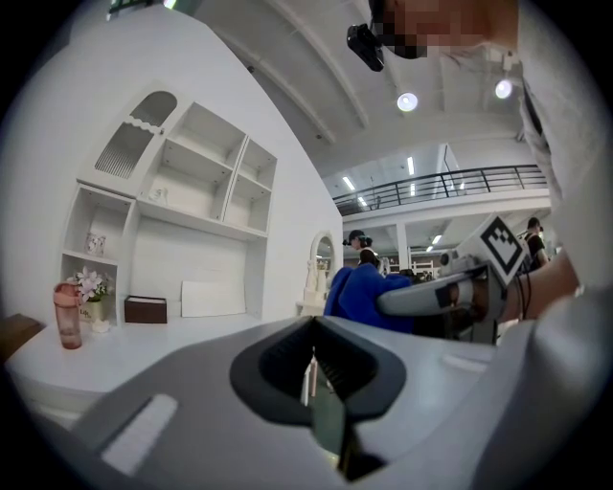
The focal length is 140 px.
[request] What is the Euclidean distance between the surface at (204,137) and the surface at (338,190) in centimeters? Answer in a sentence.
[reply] That's roughly 584 cm.
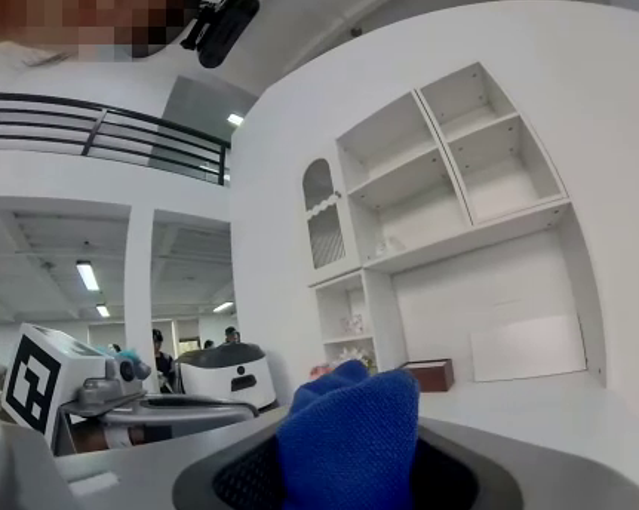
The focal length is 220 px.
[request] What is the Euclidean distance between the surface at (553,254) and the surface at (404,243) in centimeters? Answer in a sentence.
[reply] That's roughly 60 cm.
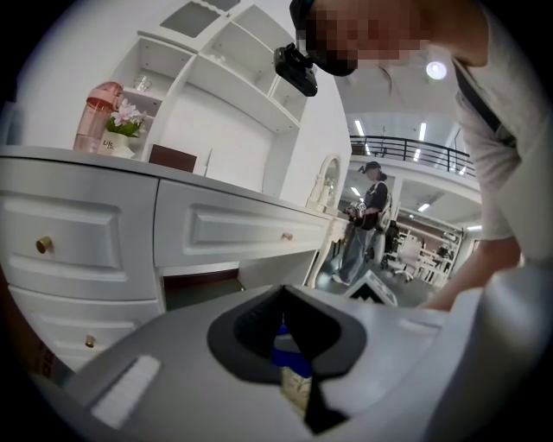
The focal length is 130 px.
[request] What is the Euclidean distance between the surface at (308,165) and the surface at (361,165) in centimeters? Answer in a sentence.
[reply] That's roughly 344 cm.
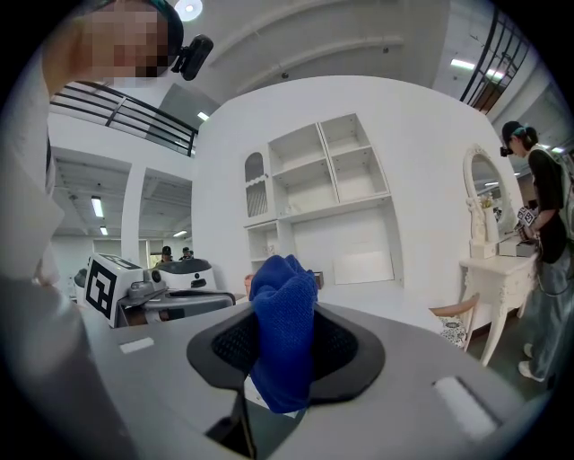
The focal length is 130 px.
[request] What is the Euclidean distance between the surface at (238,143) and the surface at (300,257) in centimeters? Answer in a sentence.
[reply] That's roughly 152 cm.
